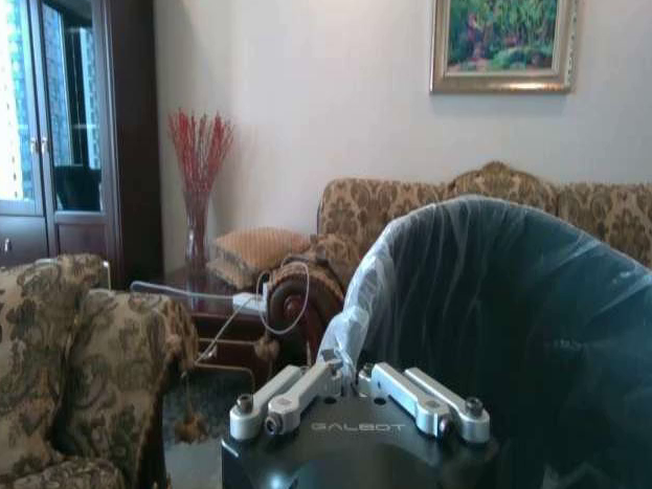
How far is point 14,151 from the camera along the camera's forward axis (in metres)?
2.075

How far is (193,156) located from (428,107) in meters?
1.486

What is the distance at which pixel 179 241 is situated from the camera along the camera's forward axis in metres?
2.410

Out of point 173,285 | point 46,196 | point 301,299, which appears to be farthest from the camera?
point 46,196

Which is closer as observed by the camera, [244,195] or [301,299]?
[301,299]

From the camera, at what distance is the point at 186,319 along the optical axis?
1.077 metres

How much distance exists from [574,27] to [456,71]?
2.181ft

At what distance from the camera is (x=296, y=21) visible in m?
2.173

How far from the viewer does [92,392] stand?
83.2 cm

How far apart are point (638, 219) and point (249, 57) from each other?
7.574 feet

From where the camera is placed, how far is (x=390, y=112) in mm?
2139

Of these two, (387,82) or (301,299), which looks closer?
(301,299)

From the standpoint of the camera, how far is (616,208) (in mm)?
1721

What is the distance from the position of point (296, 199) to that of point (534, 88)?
1.534 meters

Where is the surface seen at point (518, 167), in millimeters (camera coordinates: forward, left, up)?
(2063, -1180, 357)

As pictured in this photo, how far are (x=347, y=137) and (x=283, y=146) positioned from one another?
42.8 cm

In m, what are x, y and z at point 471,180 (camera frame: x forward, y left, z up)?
(1.902, -0.818, 0.271)

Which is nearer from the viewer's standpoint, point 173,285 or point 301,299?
point 301,299

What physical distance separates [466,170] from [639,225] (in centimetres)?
87.2

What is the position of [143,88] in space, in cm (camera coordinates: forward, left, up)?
(217.5, 116.5, 74.8)

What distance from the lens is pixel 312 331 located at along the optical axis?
133.9 centimetres

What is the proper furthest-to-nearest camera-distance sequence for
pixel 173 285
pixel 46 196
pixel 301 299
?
pixel 46 196, pixel 173 285, pixel 301 299

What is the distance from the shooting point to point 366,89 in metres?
2.148
